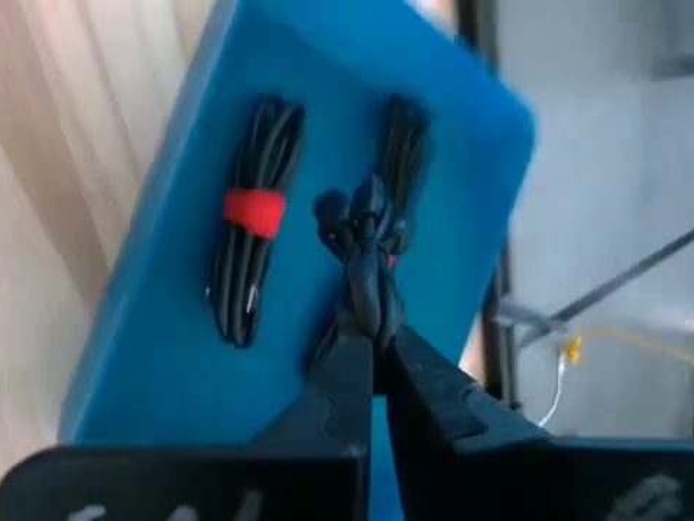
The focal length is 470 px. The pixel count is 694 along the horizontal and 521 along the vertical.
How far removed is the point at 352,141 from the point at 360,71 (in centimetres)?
3.9

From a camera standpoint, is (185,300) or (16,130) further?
(185,300)

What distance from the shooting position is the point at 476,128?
283mm

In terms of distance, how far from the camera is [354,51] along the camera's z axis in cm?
25.2

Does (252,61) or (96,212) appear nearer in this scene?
(96,212)

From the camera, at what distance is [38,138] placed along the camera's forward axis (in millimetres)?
188

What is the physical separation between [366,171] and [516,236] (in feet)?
0.52

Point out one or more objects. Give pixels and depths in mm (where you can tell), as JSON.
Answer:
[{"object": "dark frame rail", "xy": [476, 35], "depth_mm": 309}, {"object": "blue tray", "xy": [308, 248], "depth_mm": 273}, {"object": "red band", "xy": [250, 217]}, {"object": "black cable", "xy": [365, 248]}, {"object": "pale wooden bench", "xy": [6, 217], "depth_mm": 186}, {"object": "yellow plug", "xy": [571, 349], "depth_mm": 2255}]

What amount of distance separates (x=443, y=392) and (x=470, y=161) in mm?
237

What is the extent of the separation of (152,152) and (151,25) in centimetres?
5.6

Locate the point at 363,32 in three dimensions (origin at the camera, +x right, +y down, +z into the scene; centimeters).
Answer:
(0.8, -11.4, 23.5)

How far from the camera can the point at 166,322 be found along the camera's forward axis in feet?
0.76

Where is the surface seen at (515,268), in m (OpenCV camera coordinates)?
(0.133, 0.006, 0.373)

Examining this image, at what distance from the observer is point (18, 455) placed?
201 mm

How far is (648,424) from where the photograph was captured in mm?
3040

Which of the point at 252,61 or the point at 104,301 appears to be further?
the point at 252,61

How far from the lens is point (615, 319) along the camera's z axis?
2.52 meters

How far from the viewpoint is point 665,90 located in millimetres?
2410
